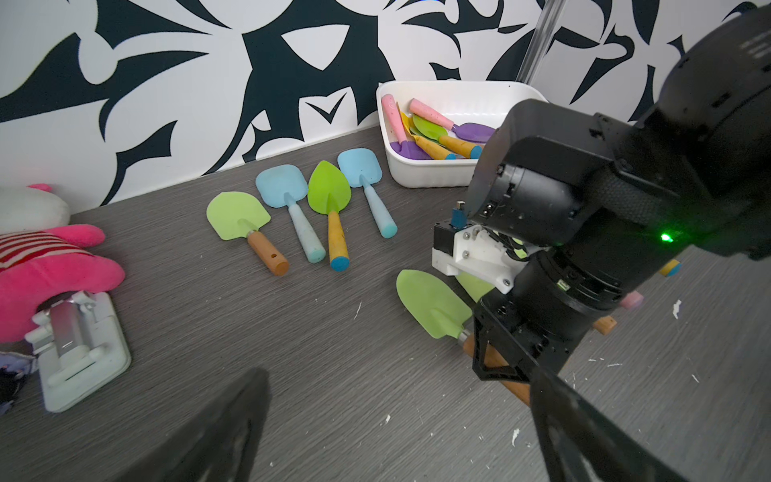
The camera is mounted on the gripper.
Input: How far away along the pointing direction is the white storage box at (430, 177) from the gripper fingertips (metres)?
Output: 0.374 metres
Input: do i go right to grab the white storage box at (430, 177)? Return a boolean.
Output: True
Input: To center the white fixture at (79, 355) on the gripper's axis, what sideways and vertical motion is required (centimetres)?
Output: Left by 31.6 centimetres and down by 13.8 centimetres
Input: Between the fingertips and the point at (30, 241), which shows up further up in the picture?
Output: The point at (30, 241)
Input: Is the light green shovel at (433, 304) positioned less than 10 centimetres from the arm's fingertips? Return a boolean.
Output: False
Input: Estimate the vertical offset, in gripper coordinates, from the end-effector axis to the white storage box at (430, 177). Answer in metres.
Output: Down by 0.038 metres
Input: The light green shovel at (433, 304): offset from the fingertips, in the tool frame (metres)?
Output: Right by 0.050 metres, down by 0.136 metres and forward by 0.196 metres
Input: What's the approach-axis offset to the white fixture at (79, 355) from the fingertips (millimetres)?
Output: 127 millimetres
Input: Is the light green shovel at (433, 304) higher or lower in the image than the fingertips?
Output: Higher
